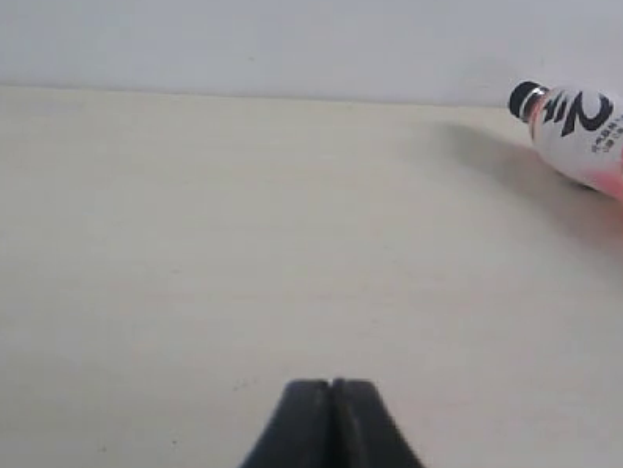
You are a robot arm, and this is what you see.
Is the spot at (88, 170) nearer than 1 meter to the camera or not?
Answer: Yes.
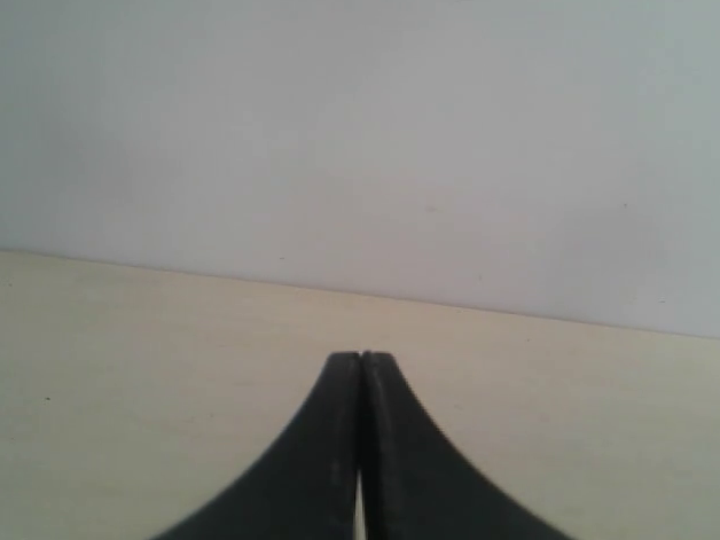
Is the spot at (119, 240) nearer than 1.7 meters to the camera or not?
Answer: Yes.
